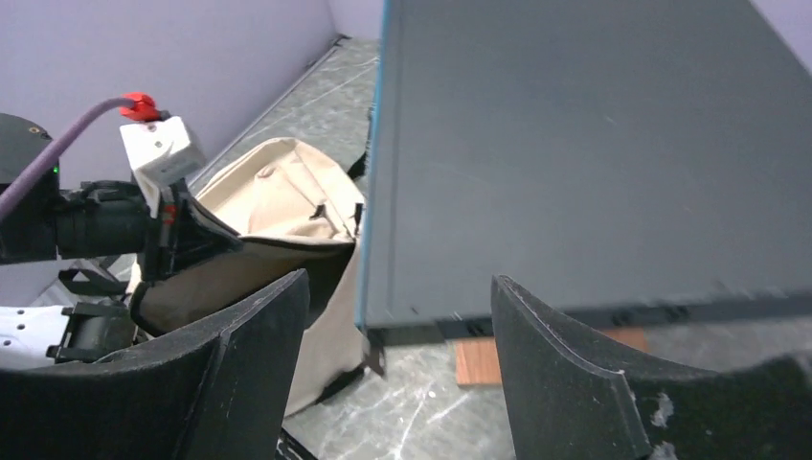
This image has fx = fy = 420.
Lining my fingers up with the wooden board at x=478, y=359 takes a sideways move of 8 cm right.
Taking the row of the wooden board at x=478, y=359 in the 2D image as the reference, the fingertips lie above it.
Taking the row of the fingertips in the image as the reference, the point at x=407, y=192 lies above it.
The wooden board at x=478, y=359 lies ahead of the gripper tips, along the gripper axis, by 12 cm.
